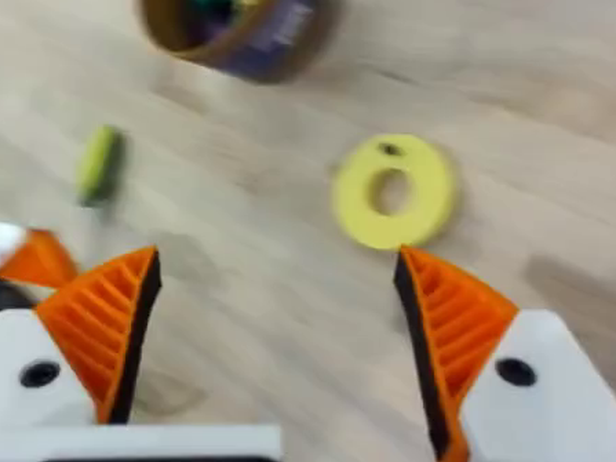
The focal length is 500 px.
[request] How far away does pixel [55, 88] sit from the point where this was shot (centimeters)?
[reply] 60.6cm
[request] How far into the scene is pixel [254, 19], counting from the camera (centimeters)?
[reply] 36.3cm
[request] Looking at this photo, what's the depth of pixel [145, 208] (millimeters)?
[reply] 526mm
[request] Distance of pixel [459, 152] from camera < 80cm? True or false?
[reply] true
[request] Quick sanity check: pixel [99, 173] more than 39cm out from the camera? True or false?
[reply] true
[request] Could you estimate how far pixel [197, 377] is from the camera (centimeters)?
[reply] 48.5cm
